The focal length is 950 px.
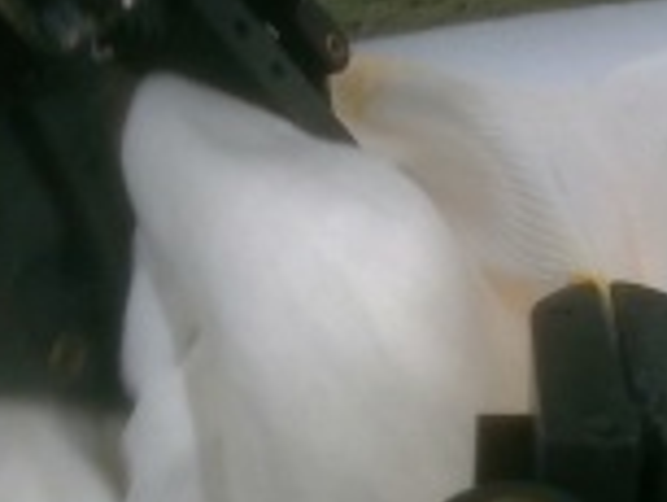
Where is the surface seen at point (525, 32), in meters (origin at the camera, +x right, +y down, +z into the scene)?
(0.084, -0.095, 0.409)

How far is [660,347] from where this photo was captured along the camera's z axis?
93 millimetres

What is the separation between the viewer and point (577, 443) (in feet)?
0.25

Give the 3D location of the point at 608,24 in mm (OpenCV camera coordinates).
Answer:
(127, -105, 426)

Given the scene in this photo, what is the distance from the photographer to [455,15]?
1.301ft

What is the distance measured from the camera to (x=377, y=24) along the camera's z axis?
0.38 metres

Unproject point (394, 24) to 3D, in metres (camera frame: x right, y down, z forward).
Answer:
(0.026, -0.090, 0.385)

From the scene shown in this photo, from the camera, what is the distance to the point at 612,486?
0.08 metres

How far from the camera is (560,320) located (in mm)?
107

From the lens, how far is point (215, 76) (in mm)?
177

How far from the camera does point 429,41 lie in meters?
0.39

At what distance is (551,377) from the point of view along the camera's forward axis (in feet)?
0.29
